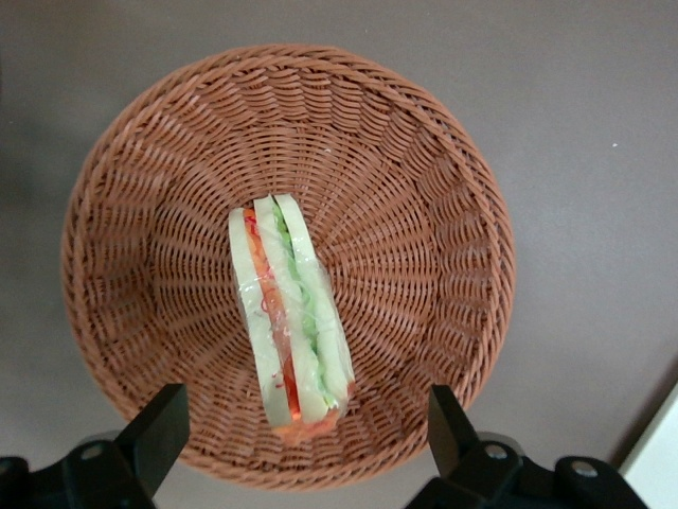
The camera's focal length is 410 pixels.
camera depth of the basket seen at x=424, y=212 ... 30 centimeters.
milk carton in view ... No.
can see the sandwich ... Yes.
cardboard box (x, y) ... Not in this picture.
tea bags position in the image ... Not in view.
